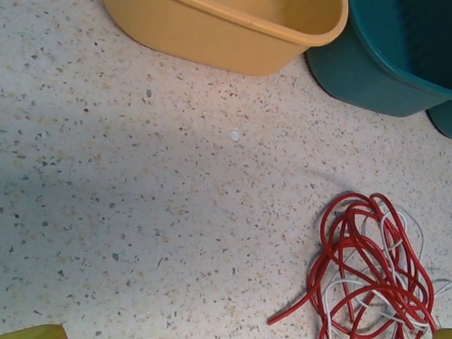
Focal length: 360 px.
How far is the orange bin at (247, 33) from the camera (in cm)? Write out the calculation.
True span ≈ 13.3 cm
Edge pixels: (128, 33), (339, 33)
Span in the image = 339 − 128 = 211 px
Distance = focal length × true span ÷ span in the image = 360 × 13.3 ÷ 211 = 22.7 cm
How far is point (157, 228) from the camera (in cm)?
21.1
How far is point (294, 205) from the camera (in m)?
0.266
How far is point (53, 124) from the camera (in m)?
0.195
